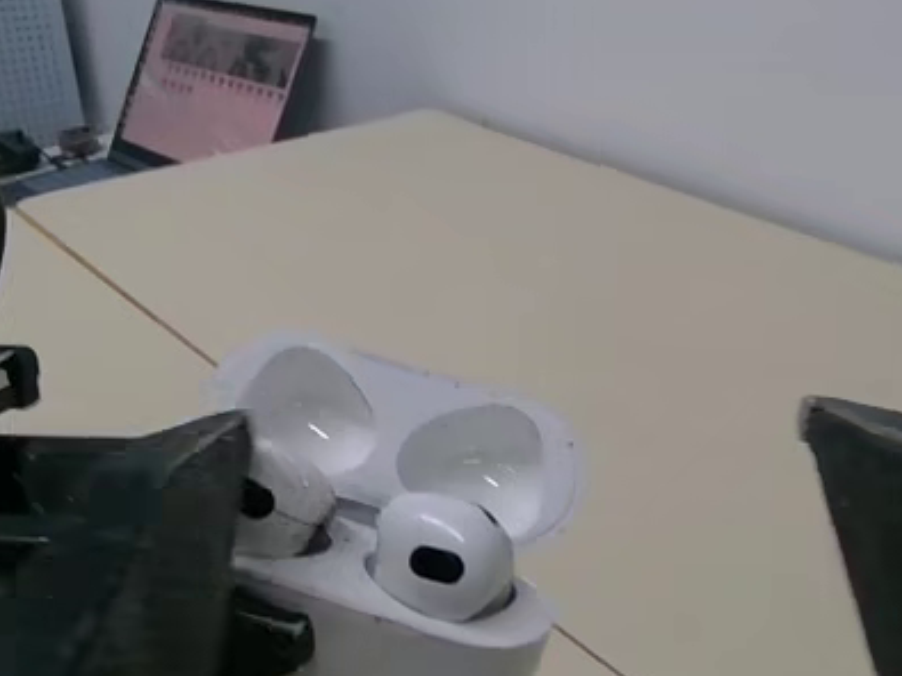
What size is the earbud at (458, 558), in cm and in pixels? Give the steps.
Actual size ≈ 1.6 cm
Opposite edges: (376, 548), (511, 566)
Size in pixels = √((511 − 376)² + (566 − 548)²) = 136 px
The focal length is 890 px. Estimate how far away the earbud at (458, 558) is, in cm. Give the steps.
Depth = focal length × actual size ÷ size in pixels = 890 × 1.6 ÷ 136 = 10.5 cm
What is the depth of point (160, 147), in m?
1.153
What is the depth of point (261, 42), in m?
1.073
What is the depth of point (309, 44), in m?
1.042
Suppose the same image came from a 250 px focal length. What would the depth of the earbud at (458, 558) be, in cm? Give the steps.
Depth = focal length × actual size ÷ size in pixels = 250 × 1.6 ÷ 136 = 2.9 cm
